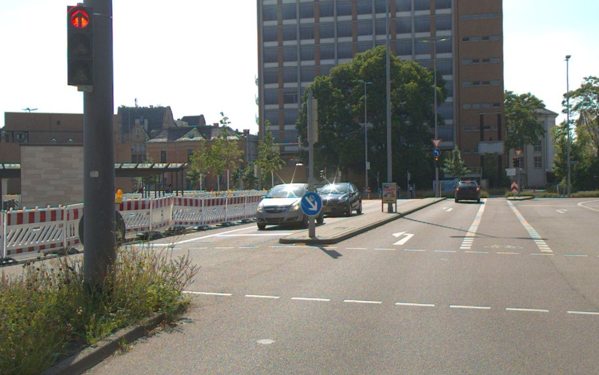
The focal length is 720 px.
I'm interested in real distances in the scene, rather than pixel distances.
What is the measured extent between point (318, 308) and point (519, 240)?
11324 millimetres

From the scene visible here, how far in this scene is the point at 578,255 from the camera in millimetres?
14988

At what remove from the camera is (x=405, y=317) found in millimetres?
8169

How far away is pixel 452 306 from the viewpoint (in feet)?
29.6

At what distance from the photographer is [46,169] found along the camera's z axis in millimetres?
25148

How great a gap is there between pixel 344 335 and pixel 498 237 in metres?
13.1

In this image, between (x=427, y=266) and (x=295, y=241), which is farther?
(x=295, y=241)

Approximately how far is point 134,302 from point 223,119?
3880cm

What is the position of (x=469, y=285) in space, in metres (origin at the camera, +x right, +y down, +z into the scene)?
(2.56, 1.40, 10.73)

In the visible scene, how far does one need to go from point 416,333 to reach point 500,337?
2.75 feet

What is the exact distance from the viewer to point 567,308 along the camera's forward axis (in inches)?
346

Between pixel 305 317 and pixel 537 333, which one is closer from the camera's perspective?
pixel 537 333

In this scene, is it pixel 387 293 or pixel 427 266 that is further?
pixel 427 266

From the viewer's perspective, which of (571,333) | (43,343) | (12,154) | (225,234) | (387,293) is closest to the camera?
(43,343)

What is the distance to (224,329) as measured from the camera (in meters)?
7.51

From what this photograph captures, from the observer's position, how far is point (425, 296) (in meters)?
9.64

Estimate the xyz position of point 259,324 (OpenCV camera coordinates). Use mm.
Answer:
(-434, 1399, 7720)

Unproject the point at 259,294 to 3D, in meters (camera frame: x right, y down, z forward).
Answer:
(-0.55, 1.40, 9.89)

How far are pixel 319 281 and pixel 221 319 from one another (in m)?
3.34

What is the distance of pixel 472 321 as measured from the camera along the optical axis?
7.92 metres

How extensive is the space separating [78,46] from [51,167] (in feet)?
61.5

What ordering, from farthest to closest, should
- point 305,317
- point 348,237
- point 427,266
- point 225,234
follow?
point 225,234
point 348,237
point 427,266
point 305,317

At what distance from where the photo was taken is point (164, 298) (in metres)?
8.04
